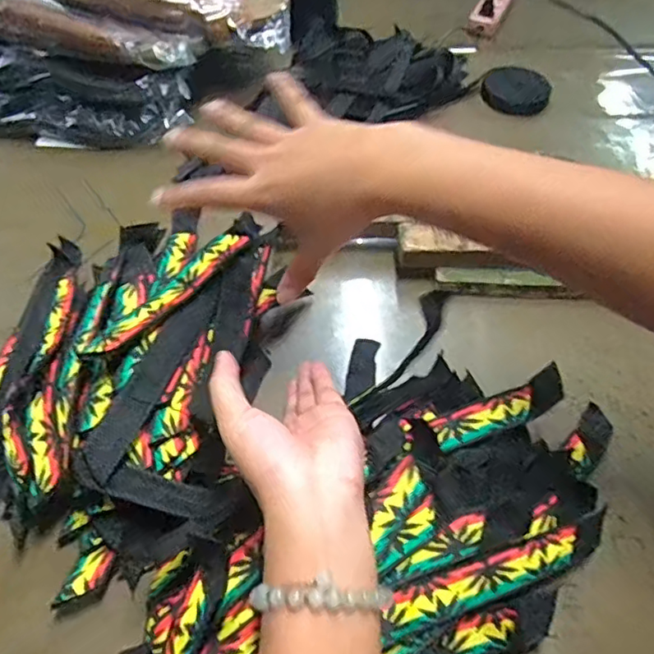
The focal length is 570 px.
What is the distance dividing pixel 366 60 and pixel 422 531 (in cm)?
61.8

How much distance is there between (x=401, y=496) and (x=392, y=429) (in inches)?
2.02

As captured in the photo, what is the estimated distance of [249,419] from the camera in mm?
307

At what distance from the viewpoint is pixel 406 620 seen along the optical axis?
313 mm

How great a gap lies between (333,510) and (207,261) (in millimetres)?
268

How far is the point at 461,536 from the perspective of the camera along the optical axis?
34.4 centimetres

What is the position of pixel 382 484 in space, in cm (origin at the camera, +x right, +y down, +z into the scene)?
(3.5, 9.9, 35.6)

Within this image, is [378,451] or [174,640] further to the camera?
[378,451]

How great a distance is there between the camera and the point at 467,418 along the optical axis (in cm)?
38.3

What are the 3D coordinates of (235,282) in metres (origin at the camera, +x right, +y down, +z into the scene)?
(-0.077, -0.038, 0.478)

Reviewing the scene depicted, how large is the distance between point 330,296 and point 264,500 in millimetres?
282

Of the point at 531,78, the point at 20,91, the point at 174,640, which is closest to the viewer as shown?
the point at 174,640

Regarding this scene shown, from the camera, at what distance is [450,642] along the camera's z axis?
341 mm

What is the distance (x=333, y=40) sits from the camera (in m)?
0.801

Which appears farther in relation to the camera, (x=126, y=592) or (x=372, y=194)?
(x=126, y=592)

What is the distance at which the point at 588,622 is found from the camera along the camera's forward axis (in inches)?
14.21

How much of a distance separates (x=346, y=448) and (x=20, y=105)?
0.615m

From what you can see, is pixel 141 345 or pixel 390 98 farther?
pixel 390 98

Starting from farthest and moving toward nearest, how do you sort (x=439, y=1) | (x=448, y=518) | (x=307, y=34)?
(x=439, y=1) > (x=307, y=34) > (x=448, y=518)

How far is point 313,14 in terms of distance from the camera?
81.6 centimetres

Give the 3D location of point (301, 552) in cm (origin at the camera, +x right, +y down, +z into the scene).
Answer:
(-1.2, 10.4, 26.3)

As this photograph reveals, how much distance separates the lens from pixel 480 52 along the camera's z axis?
3.019 feet

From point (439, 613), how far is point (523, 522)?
3.06 inches
